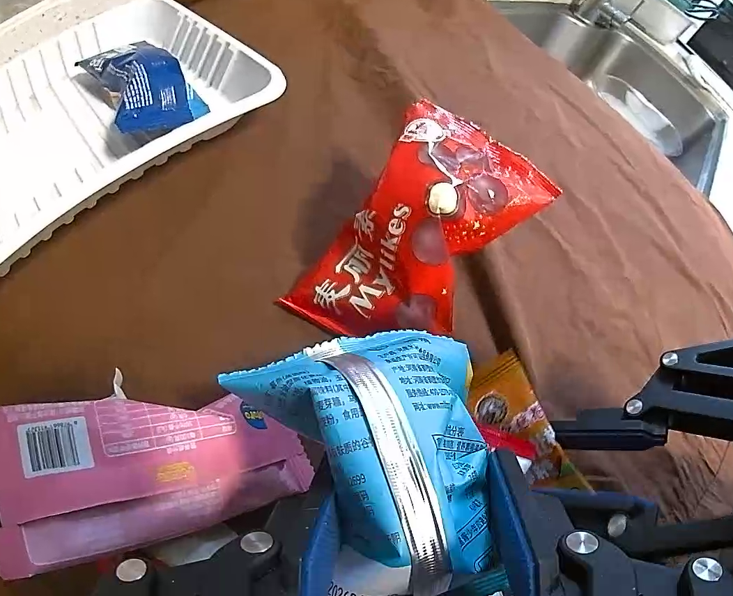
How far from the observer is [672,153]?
85.6 cm

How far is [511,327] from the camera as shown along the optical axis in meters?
0.208

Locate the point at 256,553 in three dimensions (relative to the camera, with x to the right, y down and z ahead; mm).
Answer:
(-22, 46, 68)

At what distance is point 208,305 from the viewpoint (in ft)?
0.589

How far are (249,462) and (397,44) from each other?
1.062ft

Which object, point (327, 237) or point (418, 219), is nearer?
point (418, 219)

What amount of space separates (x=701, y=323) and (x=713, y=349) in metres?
0.178

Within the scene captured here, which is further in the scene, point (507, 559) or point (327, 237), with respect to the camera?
point (327, 237)

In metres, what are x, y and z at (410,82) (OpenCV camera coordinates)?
(0.027, -0.159, 0.288)

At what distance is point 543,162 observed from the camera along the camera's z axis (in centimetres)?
28.5

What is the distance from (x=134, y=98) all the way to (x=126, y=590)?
0.246 meters

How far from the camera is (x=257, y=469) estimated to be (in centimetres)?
14.1

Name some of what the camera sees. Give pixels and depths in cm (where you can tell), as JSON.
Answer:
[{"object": "pink packet", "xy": [118, 463], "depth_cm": 11.1}, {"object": "dark blue packet", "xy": [146, 90], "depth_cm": 21.2}, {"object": "sink", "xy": [641, 86], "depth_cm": 89.6}, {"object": "white tray", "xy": [35, 135]}, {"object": "light blue snack bag", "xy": [390, 449], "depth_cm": 8.8}]

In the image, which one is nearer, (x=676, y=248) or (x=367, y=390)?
(x=367, y=390)

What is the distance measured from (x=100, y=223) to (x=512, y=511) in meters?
0.214

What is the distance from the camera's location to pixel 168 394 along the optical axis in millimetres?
158

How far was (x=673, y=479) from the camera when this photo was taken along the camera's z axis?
0.186m

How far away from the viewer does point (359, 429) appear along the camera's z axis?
0.089 meters
